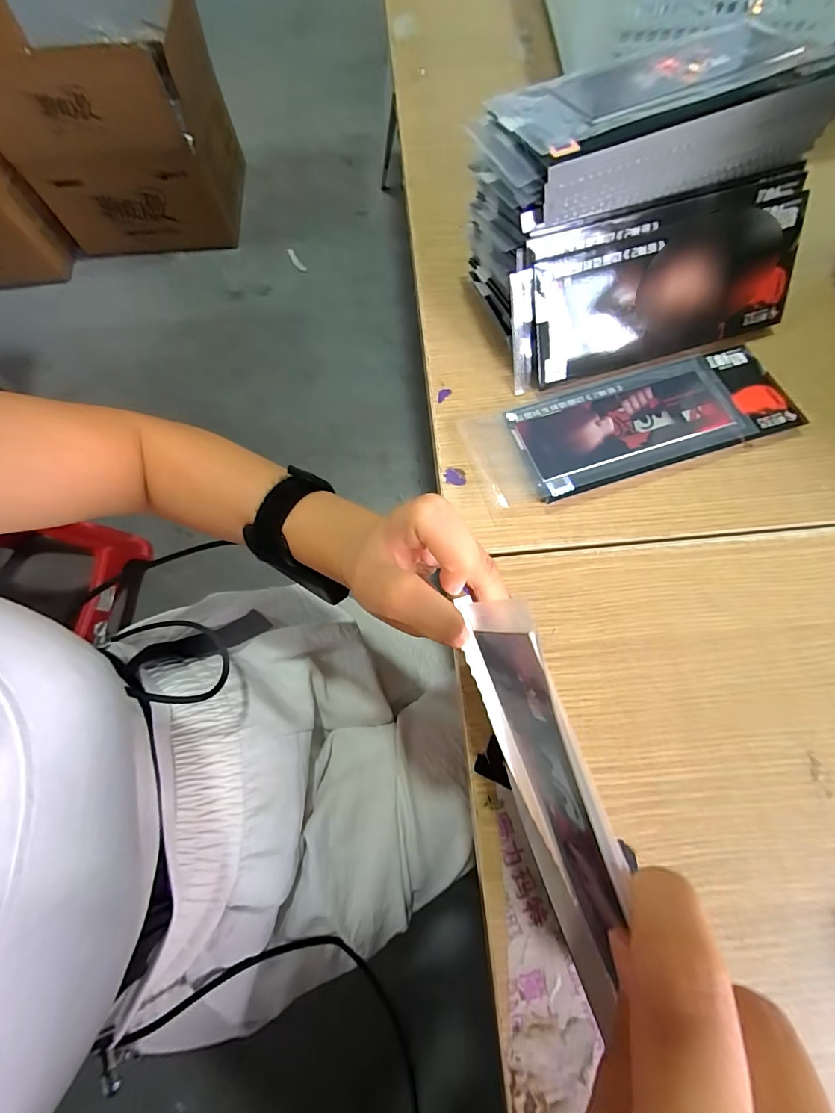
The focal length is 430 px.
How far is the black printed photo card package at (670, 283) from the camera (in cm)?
29.0
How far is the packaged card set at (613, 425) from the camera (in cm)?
29.4
